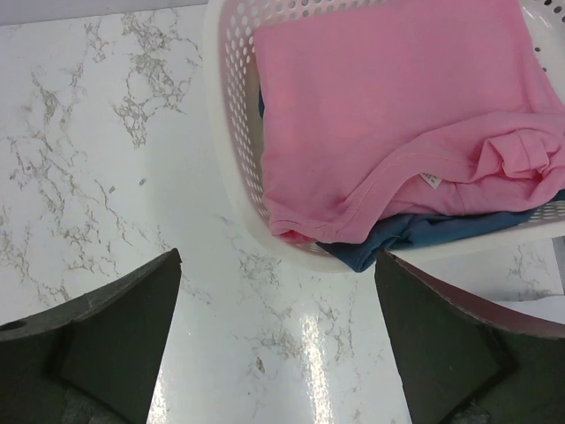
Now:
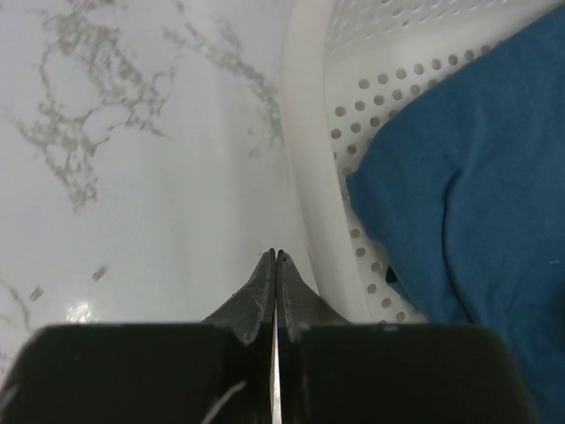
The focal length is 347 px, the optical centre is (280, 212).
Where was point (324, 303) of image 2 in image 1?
on the gripper
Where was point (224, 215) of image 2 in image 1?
[211, 155]
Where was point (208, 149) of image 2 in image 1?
[205, 120]
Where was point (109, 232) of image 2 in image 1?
[149, 161]
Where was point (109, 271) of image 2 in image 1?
[147, 181]
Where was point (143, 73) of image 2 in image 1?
[174, 81]
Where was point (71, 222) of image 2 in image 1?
[132, 154]
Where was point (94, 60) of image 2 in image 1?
[151, 75]
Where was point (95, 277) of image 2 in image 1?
[140, 184]
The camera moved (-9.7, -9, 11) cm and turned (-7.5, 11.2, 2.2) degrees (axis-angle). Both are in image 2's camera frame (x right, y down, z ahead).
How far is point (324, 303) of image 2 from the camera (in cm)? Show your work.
Same point in image 1: it moves with the camera, so can't triangulate
Estimated depth ≈ 9.1 cm
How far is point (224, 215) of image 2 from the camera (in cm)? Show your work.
Same point in image 1: (211, 155)
Lens distortion: small
Without the rotation = (211, 155) rotated by (7.5, -11.2, -2.2) degrees = (130, 106)
Parallax in y = 106 - 215 = -109 px
Pixels from centre = 106 - 212 = -106 px
Depth = (focal length × move down - pixels from centre × move ahead) / parallax = (347 × (-9) - (-106) × 11) / (-109) = (-3123 - (-1166)) / (-109) = -1957 / (-109) = 18.0 cm
